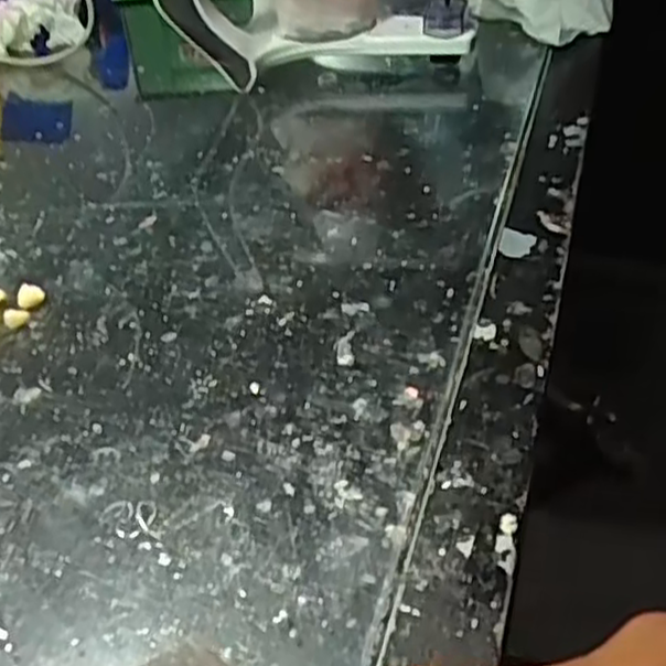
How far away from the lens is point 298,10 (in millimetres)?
506

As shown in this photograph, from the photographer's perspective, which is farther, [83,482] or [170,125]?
[170,125]

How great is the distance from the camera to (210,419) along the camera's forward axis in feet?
0.973

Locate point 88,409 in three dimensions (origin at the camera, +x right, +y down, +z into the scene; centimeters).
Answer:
(-9.3, 2.9, 30.5)

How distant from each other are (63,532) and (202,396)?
7.3 cm

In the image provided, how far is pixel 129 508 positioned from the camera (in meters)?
0.264

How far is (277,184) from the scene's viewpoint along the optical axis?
431 millimetres

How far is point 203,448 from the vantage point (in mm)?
286

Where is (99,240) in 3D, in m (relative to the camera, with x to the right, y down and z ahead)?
(-0.115, -0.045, 0.397)

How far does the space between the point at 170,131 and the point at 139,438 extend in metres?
0.250

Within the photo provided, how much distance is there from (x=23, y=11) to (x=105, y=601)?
1.622ft

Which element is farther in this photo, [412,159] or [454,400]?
[412,159]

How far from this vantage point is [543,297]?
33.9 cm

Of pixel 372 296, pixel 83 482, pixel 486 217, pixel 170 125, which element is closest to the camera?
pixel 83 482

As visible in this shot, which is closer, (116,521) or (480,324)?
(116,521)

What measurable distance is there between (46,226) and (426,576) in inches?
10.84

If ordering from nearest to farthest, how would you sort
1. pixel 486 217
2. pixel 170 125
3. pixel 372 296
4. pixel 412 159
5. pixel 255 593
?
pixel 255 593 < pixel 372 296 < pixel 486 217 < pixel 412 159 < pixel 170 125

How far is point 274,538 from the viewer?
25.4cm

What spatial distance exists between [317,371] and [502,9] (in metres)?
0.365

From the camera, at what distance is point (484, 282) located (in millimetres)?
352

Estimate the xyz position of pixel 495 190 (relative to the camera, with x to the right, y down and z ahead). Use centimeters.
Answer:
(8.1, -7.1, 40.9)

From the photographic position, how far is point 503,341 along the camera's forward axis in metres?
0.322

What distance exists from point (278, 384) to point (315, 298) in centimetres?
5.6
